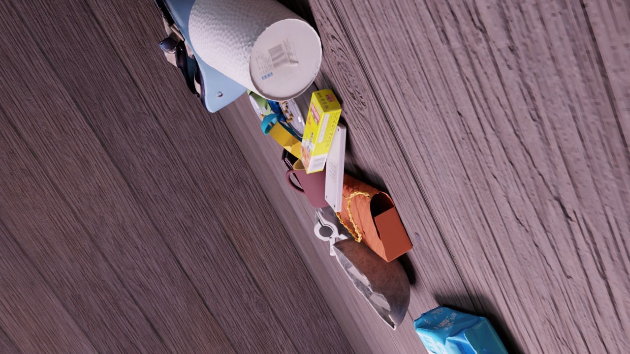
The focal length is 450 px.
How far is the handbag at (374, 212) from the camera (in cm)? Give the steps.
Edge pixels: (344, 174), (408, 251)
Actual span across the view ≈ 16.1 cm
Span in the image = √((408 − 344)² + (251 − 174)²) = 100 px
Distance from the camera = focal length × actual span / span in the image = 450 × 16.1 / 100 = 72.5 cm
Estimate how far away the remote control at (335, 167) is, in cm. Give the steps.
Edge pixels: (339, 123), (334, 211)
Actual span across the view ≈ 13.4 cm
Span in the image = √((339 − 334)² + (211 − 123)²) = 88 px
Distance from the camera = focal length × actual span / span in the image = 450 × 13.4 / 88 = 68.5 cm
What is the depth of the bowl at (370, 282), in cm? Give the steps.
Edge pixels: (333, 243), (400, 323)
Actual span across the view ≈ 18.2 cm
Span in the image = √((400 − 333)² + (323 − 243)²) = 104 px
Distance from the camera = focal length × actual span / span in the image = 450 × 18.2 / 104 = 78.8 cm
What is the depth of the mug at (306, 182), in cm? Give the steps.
Edge pixels: (290, 169), (329, 205)
Actual span across the view ≈ 9.9 cm
Span in the image = √((329 − 290)² + (205 − 169)²) = 53 px
Distance from the camera = focal length × actual span / span in the image = 450 × 9.9 / 53 = 84.1 cm
